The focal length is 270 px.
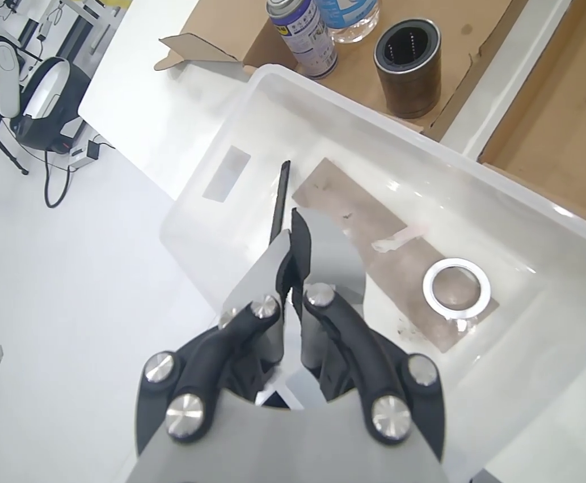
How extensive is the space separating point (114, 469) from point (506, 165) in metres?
2.13

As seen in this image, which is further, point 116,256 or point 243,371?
point 116,256

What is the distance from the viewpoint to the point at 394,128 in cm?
17.7

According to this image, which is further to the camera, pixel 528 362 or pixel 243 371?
pixel 528 362

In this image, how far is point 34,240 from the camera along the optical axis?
7.079ft

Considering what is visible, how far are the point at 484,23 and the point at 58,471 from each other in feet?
9.24

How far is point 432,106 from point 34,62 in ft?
13.62

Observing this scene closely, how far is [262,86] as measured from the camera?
233 millimetres

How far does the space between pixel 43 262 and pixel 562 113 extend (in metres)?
2.84

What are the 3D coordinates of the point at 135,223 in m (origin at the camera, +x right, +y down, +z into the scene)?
(-0.933, -0.110, 1.596)

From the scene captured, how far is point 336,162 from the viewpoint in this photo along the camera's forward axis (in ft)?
0.96

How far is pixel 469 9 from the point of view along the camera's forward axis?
0.25 m

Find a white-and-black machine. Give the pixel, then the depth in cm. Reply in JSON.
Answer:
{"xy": [46, 98], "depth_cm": 182.8}

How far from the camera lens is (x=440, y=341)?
0.23 m

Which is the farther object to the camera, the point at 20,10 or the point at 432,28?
the point at 20,10

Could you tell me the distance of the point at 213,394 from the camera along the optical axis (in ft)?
0.21

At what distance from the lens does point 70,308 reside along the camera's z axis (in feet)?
5.85

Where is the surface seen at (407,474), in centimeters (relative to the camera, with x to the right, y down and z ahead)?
(2.2, 4.4, 5.0)
